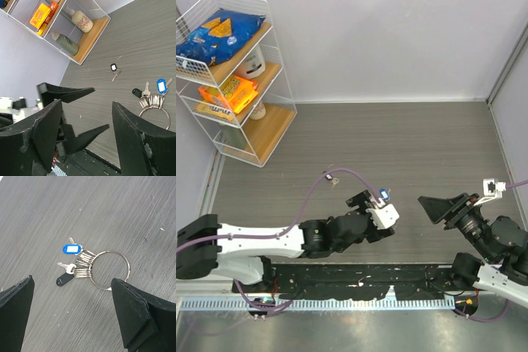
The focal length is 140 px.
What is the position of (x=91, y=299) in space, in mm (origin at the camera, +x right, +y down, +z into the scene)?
(7, 71, 293)

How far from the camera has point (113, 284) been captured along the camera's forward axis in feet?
0.484

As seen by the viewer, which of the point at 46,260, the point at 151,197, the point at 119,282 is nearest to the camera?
the point at 119,282

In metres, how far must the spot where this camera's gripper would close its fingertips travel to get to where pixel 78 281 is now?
0.166

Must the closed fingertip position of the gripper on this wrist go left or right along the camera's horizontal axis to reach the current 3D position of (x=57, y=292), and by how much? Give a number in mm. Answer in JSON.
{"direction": "left", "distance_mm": 54}

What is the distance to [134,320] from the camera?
9.7 centimetres

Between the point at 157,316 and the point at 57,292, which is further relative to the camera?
the point at 57,292

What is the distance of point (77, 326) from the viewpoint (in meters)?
0.287

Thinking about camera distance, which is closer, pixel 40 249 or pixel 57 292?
pixel 57 292

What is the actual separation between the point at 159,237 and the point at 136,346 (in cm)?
23.8

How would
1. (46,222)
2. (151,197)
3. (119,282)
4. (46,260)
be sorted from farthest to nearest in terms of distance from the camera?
1. (46,222)
2. (46,260)
3. (151,197)
4. (119,282)

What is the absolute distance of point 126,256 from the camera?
0.294m

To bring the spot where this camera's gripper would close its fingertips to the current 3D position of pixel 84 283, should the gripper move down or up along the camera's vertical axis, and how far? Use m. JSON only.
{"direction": "down", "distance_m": 0.023}

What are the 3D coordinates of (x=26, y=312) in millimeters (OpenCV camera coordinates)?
(-53, 43, 121)

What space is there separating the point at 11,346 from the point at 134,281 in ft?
0.759

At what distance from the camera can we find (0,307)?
7.6cm

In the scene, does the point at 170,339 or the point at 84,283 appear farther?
the point at 84,283

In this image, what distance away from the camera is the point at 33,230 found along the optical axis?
1.315ft

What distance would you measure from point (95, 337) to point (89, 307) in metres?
0.056

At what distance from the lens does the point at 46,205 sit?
1.345 feet

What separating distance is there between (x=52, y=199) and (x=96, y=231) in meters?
0.185

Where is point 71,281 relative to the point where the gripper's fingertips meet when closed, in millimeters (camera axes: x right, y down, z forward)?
(-22, 20, 170)

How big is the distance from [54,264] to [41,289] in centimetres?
6.7

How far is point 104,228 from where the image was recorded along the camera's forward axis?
327 mm

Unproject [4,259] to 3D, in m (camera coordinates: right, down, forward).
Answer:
(-0.249, -0.015, 0.411)

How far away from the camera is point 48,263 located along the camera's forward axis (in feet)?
1.157

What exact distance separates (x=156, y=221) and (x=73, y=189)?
0.235m
